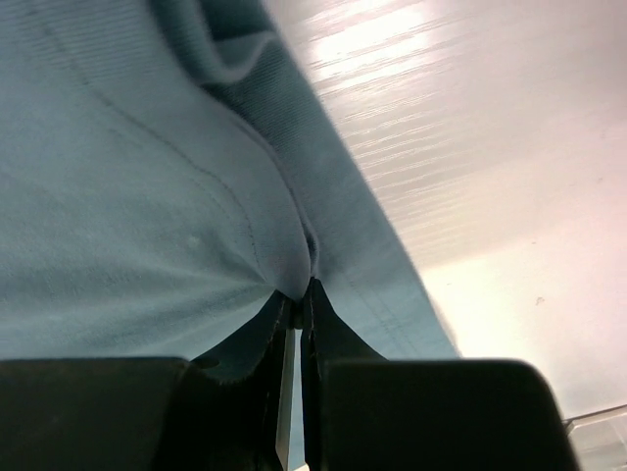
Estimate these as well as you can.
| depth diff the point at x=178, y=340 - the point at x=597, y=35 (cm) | 5.9 |
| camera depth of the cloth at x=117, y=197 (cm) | 11.2 |
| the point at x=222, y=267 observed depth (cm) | 13.6 |
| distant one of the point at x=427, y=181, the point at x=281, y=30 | point at x=427, y=181 |
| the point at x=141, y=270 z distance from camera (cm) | 13.1 |
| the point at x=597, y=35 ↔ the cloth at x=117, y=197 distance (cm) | 14.1 |
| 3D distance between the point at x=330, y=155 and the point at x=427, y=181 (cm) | 3.7 |
